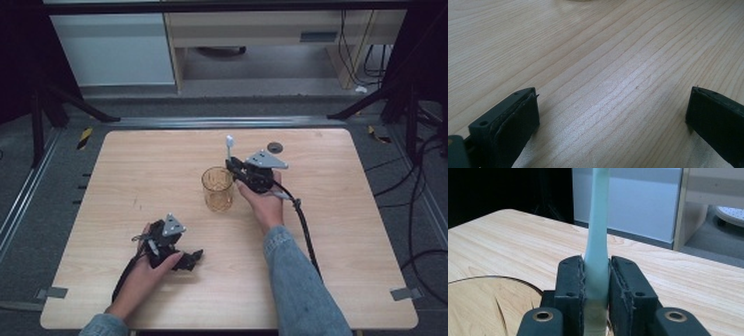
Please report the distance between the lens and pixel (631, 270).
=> It's 9 centimetres away.
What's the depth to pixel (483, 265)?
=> Roughly 32 centimetres.
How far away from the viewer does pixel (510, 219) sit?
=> 46 centimetres.
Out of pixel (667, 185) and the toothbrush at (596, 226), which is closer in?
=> That's the toothbrush at (596, 226).
